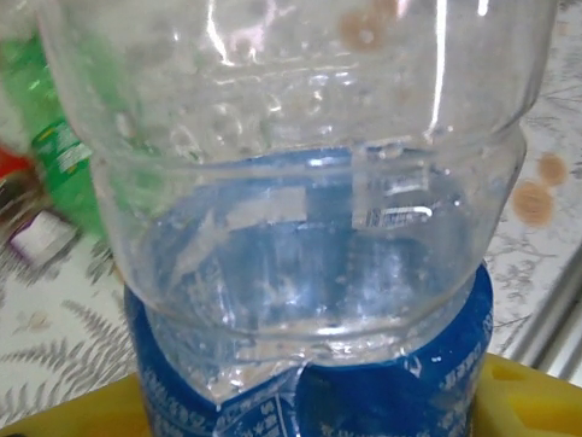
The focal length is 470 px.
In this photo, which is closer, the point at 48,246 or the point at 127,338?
the point at 48,246

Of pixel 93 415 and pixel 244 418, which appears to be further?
pixel 93 415

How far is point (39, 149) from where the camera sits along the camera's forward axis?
10.44 inches

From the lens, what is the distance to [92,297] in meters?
0.298

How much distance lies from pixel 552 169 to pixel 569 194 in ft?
0.085

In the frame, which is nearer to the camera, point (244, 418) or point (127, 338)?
point (244, 418)

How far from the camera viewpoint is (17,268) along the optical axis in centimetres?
29.4

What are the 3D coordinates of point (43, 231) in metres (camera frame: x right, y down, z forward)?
(-0.136, 0.007, 0.268)

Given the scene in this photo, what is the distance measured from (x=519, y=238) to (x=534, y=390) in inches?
12.82

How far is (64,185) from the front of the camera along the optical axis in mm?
261

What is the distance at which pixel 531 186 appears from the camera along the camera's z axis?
14.92 inches

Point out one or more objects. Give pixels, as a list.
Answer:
- clear bottle [297,219]

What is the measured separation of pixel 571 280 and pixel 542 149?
4.51 inches

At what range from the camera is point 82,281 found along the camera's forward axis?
299 mm

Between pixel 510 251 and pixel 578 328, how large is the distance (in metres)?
0.080

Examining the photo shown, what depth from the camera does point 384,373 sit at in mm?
43

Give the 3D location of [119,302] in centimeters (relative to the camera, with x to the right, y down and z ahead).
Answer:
(-10.6, 5.2, 29.9)

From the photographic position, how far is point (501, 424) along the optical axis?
0.221 feet
